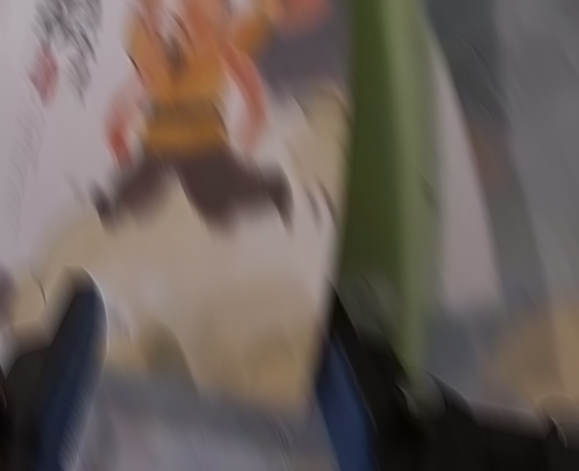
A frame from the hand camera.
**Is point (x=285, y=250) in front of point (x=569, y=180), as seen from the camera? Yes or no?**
yes

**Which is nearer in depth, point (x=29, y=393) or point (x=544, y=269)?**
point (x=29, y=393)

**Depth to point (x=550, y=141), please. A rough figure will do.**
17cm

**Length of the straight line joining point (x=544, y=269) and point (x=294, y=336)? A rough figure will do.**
10cm

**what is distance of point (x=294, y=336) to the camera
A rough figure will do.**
13cm

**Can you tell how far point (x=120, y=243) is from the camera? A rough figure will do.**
15cm

